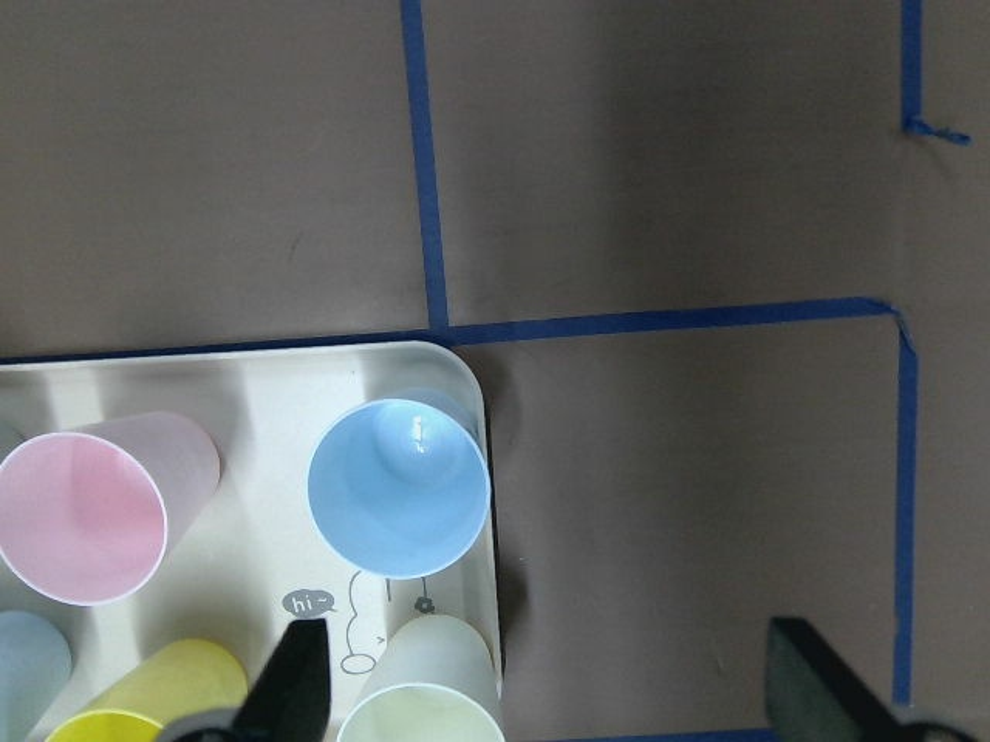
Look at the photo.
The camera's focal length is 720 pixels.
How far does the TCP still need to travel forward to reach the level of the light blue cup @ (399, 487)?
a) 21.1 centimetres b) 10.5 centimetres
a
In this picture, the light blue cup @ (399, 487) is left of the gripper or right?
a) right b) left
b
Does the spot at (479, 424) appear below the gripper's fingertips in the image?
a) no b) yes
a
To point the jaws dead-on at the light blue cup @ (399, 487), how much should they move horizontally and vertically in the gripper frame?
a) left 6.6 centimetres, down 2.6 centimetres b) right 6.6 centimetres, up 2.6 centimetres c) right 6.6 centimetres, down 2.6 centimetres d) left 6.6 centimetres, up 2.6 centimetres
a
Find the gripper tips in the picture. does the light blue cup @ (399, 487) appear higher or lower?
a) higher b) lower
a
